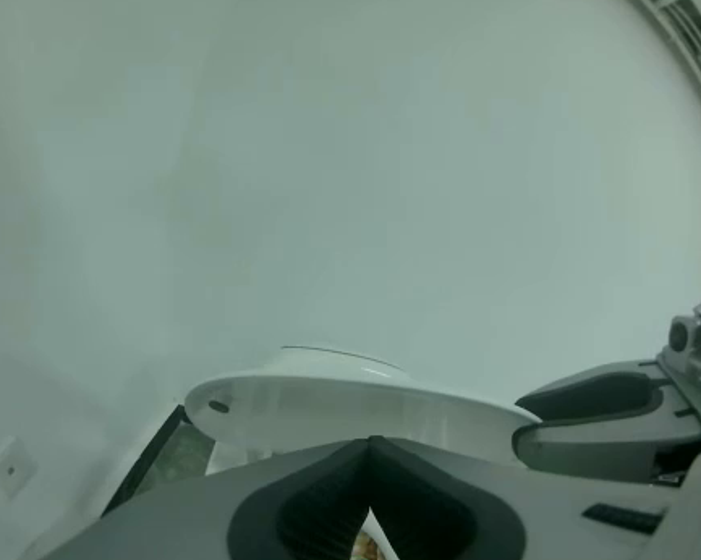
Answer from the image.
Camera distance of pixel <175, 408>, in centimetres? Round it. 69 centimetres or so.
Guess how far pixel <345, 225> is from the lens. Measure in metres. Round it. I'd estimate 0.60 metres.
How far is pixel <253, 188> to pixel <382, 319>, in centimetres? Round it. ~47 centimetres
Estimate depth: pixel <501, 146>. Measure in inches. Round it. Roughly 22 inches.
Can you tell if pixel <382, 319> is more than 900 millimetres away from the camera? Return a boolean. false
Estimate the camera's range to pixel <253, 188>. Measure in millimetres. Approximately 579 millimetres.
